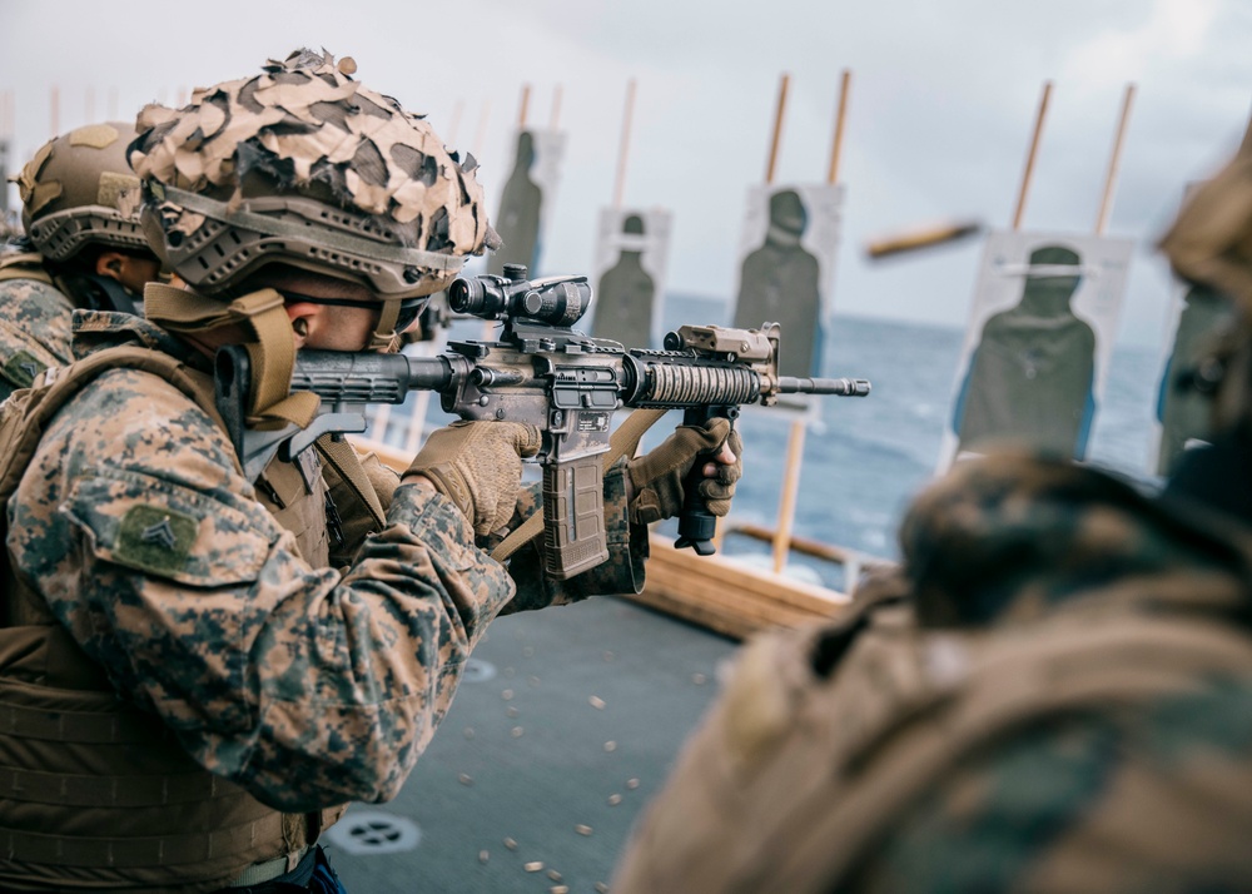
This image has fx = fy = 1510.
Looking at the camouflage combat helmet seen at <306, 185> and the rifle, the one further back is the rifle.
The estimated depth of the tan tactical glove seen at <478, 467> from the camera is 1.54 m.
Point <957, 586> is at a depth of 0.85 m.
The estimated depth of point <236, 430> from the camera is 1.33 m.
